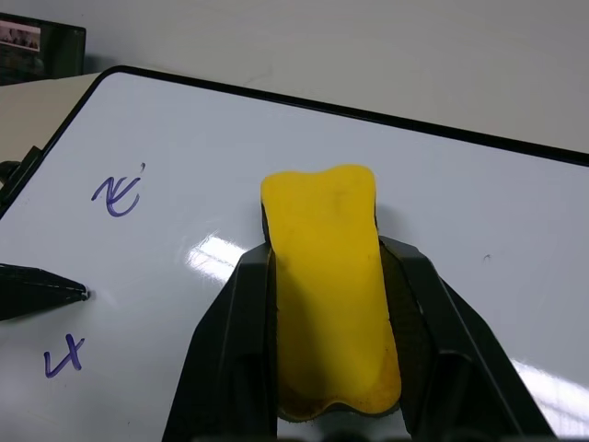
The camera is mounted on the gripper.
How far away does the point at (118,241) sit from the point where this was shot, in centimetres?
The camera is 14.6 centimetres from the point at (118,241).

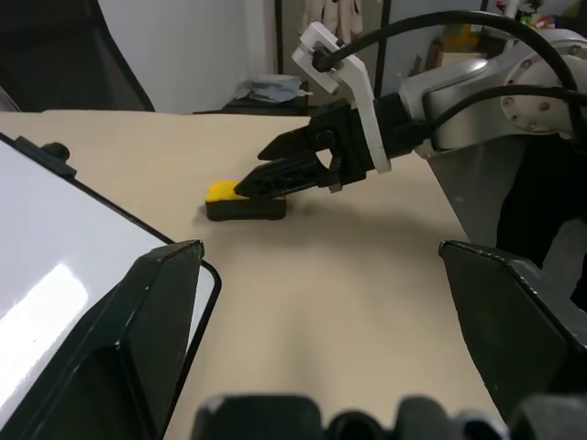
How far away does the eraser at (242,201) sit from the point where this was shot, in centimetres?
The camera is 31.5 centimetres from the eraser at (242,201).

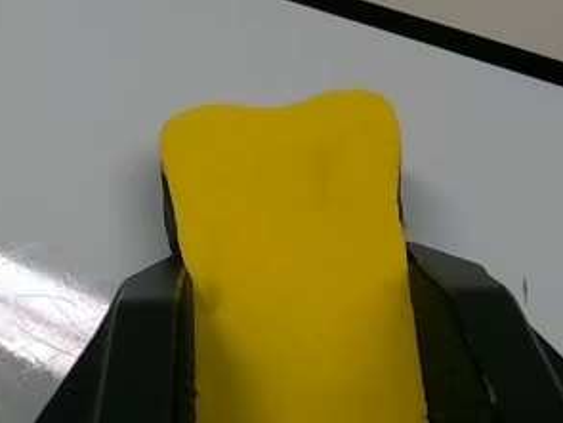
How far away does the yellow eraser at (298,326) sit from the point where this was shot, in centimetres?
The camera is 9.2 centimetres from the yellow eraser at (298,326).

